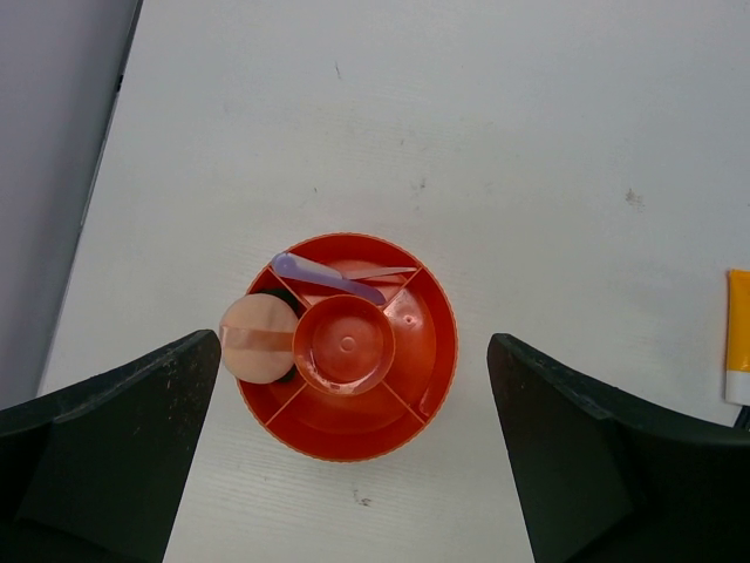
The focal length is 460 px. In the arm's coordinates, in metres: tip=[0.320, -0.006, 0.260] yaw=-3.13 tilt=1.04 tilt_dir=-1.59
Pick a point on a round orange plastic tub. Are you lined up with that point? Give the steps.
Round orange plastic tub: pixel (387, 358)
Where the gripper would land if lowered straight down: (351, 351)
Error right in the image ≈ 0.021 m
Error up in the image ≈ -0.004 m
Image right, in the arm's axes = (cos(yaw), sin(yaw)) = (cos(-3.13), sin(-3.13)) = (-1.000, -0.012)
Image up, in the arm's axes = (-sin(yaw), cos(yaw)) = (0.012, -1.000)
Move = error right × image right + error up × image up = 0.021 × (-1.000, -0.012) + (-0.004) × (0.012, -1.000) = (-0.021, 0.004) m
New position = tip + move = (0.320, -0.006) + (-0.021, 0.004) = (0.299, -0.002) m
Length of the move = √((-0.021)² + 0.004²) = 0.021 m
Lined up (within 0.02 m)? 0.021 ≥ 0.02, so no
